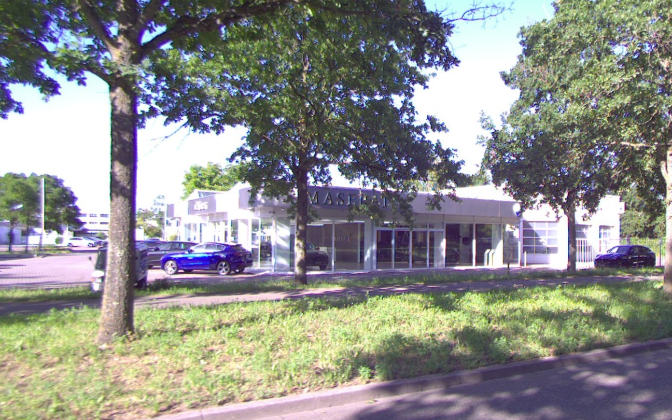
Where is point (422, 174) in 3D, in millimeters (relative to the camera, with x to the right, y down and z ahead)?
(2819, -1103, 16427)

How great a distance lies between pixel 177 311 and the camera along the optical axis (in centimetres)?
894

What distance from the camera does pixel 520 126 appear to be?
2054 cm

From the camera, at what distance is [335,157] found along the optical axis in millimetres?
16525

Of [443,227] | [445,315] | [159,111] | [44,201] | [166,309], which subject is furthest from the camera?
[44,201]

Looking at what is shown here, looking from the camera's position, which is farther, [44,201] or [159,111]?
[44,201]

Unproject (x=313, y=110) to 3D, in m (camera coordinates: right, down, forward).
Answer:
(-0.68, -3.08, 16.76)

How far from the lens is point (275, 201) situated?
27.2 meters

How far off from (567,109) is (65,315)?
35.7 ft

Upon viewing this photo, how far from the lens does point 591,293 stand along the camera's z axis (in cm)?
1087

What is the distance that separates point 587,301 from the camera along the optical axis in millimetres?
10189

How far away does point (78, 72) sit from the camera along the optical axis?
7122 millimetres

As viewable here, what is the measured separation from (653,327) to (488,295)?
12.8ft

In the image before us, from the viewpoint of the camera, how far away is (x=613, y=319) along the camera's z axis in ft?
25.6

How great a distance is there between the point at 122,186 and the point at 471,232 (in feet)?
99.6

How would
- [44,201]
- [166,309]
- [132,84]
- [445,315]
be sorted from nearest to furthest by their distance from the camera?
[132,84], [445,315], [166,309], [44,201]

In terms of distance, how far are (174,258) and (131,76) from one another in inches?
891

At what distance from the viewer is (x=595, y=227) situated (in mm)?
49579

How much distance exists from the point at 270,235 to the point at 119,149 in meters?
21.6

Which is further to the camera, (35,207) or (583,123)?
(35,207)

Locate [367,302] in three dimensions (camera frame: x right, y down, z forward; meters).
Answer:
(0.63, 1.70, 9.72)

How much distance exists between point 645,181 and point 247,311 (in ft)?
56.7

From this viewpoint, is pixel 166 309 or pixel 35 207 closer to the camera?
pixel 166 309
